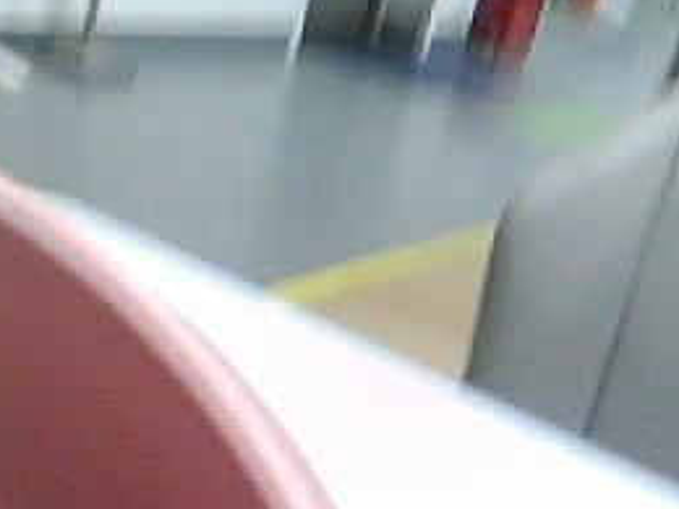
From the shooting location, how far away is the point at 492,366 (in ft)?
3.744

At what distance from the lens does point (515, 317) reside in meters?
1.121

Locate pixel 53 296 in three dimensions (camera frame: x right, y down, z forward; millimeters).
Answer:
(-27, 4, 122)

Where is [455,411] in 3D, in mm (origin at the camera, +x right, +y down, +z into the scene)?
(66, 89, 722)

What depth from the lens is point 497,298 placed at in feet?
3.683

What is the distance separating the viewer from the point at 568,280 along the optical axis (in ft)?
3.679

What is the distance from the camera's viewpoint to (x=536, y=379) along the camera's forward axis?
1141 mm

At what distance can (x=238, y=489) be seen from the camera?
119mm

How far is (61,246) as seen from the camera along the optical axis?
0.349ft

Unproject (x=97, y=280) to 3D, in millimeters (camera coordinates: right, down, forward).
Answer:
(-19, 2, 104)

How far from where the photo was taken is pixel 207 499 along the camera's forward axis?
126 millimetres

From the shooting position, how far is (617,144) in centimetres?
113.1
